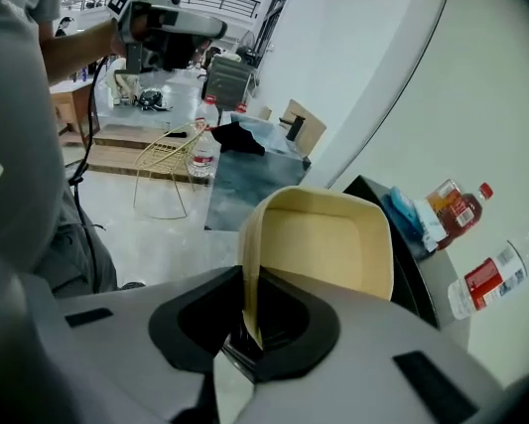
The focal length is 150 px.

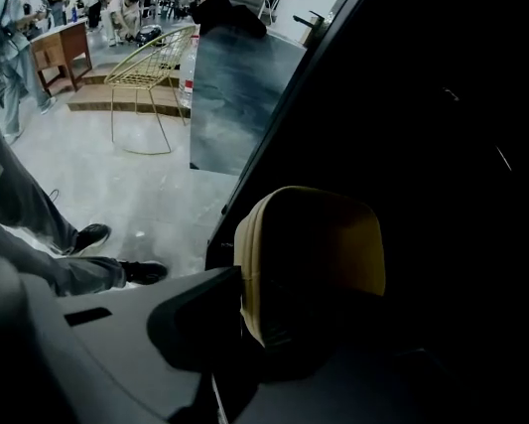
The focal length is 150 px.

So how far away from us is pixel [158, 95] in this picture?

0.861 m

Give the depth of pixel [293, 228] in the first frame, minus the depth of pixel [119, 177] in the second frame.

-0.514 m

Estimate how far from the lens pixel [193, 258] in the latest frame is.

0.718 m

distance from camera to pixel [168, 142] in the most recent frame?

0.875 m

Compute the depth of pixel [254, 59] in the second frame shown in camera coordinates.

0.360 m

